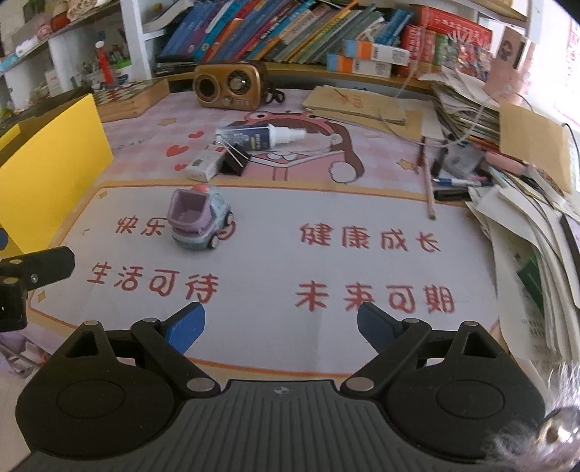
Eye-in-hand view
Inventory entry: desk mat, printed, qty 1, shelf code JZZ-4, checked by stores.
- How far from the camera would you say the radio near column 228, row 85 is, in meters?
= 0.401
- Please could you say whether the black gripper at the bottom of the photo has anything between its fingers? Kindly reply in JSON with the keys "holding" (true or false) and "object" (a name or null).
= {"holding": false, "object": null}
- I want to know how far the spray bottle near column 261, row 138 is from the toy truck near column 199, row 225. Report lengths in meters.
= 0.165
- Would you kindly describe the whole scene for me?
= A pale mat printed with red characters covers a desk, with a few small objects resting on it and a black gripper in the foreground. Colourful books and a brown retro-style radio sit at the back, while piles of paper crowd the right side. Part of a yellow box is visible on the left.
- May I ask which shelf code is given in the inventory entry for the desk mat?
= JZZ-4
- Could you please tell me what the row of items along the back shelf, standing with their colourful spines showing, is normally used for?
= Reading
